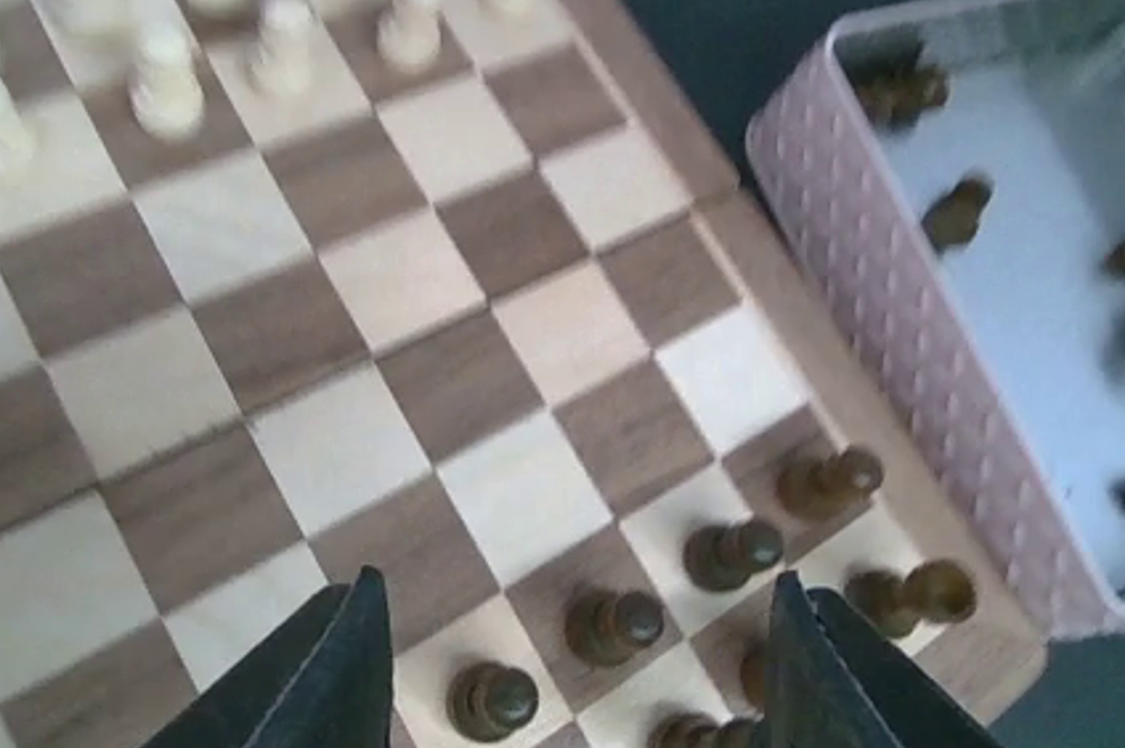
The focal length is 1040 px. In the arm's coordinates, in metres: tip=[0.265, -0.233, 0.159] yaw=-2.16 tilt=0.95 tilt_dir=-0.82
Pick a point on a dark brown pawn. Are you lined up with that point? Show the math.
Dark brown pawn: pixel (723, 553)
Spot straight below the gripper: (390, 727)
Error right in the picture ≈ 0.065 m
Error up in the picture ≈ 0.035 m
Picture right, in the arm's axes = (cos(yaw), sin(yaw)) = (cos(-2.16), sin(-2.16)) = (-0.556, -0.831)
Picture up, in the arm's axes = (-sin(yaw), cos(yaw)) = (0.831, -0.556)
Move = error right · picture right + error up · picture up = 0.065 · (-0.556, -0.831) + 0.035 · (0.831, -0.556) = (-0.007, -0.073) m
Target = tip + move = (0.265, -0.233) + (-0.007, -0.073) = (0.258, -0.306) m
Length of the move = √((-0.007)² + (-0.073)²) = 0.073 m
Lined up (within 0.02 m)? 0.073 ≥ 0.02, so no
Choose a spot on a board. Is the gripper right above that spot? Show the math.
Board: pixel (457, 327)
Spot straight below the gripper: (390, 727)
Error right in the picture ≈ 0.008 m
Error up in the picture ≈ 0.086 m
Picture right, in the arm's axes = (cos(yaw), sin(yaw)) = (cos(-2.16), sin(-2.16)) = (-0.556, -0.831)
Picture up, in the arm's axes = (-sin(yaw), cos(yaw)) = (0.831, -0.556)
Move = error right · picture right + error up · picture up = 0.008 · (-0.556, -0.831) + 0.086 · (0.831, -0.556) = (0.067, -0.054) m
Target = tip + move = (0.265, -0.233) + (0.067, -0.054) = (0.332, -0.287) m
Length of the move = √(0.067² + (-0.054)²) = 0.086 m
Lined up (within 0.02 m)? 0.086 ≥ 0.02, so no
